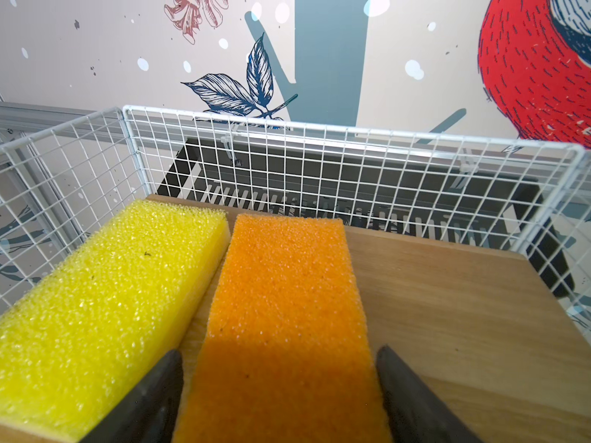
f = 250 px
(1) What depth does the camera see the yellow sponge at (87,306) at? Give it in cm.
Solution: around 10.3 centimeters
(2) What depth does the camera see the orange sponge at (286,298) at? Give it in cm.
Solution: around 11.6 centimeters
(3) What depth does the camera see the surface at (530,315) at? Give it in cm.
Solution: around 14.4 centimeters
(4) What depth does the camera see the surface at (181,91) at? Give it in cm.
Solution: around 35.6 centimeters
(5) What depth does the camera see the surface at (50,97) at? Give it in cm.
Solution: around 39.0 centimeters
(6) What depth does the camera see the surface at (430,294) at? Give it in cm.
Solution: around 15.0 centimeters
